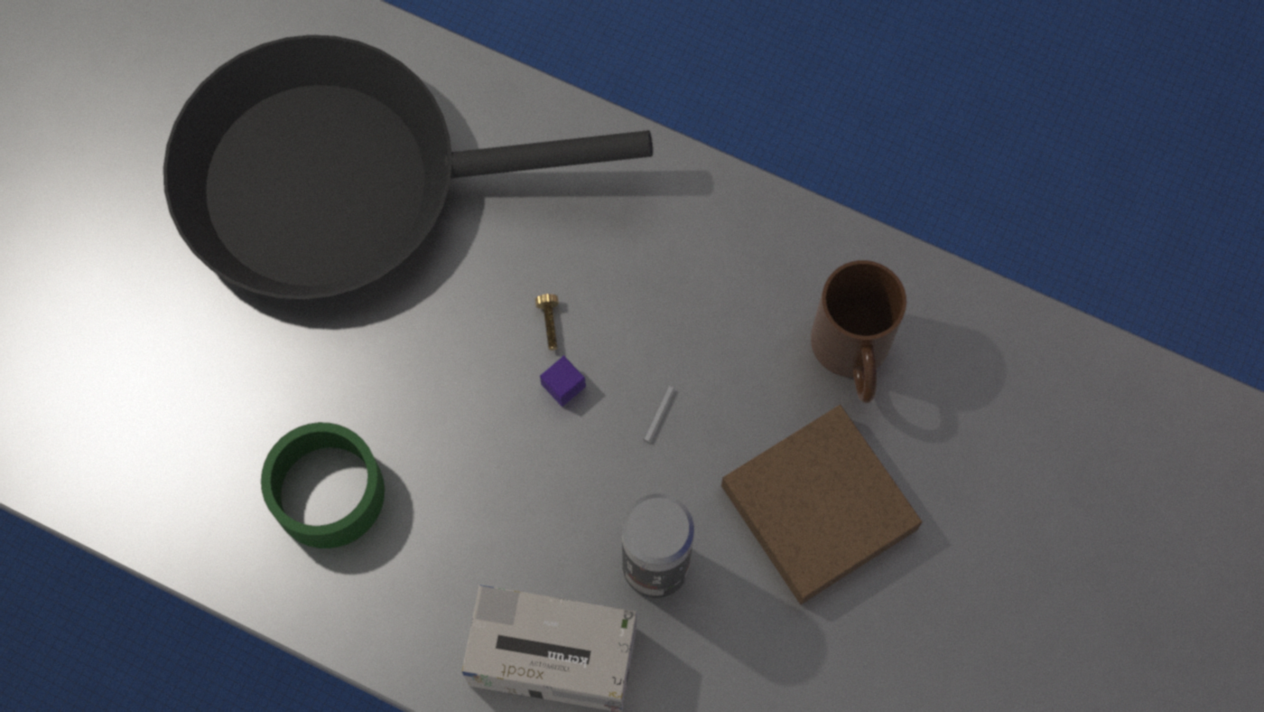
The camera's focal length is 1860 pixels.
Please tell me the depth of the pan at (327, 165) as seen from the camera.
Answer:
5.2 feet
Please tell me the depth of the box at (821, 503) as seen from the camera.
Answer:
4.8 feet
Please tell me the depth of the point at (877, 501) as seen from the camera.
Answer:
4.8 feet
